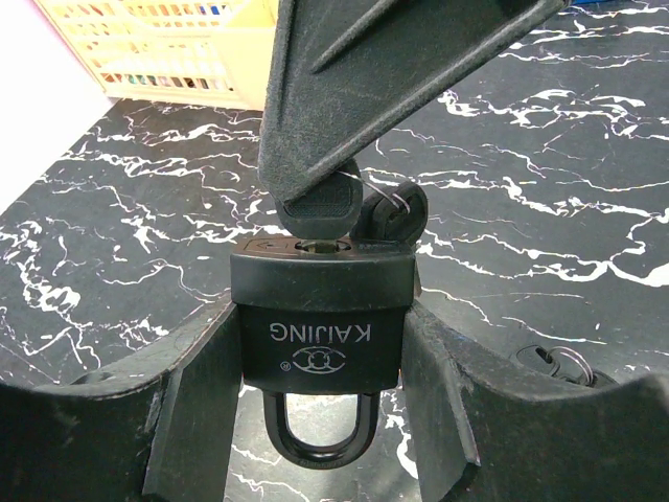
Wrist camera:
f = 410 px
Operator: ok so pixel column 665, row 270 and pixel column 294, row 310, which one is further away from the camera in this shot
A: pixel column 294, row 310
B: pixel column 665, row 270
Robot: B
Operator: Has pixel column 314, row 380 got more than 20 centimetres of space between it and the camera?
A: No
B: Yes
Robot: A
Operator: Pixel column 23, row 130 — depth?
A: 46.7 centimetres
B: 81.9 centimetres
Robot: A
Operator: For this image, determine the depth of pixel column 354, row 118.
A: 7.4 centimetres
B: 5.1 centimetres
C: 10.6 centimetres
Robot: C
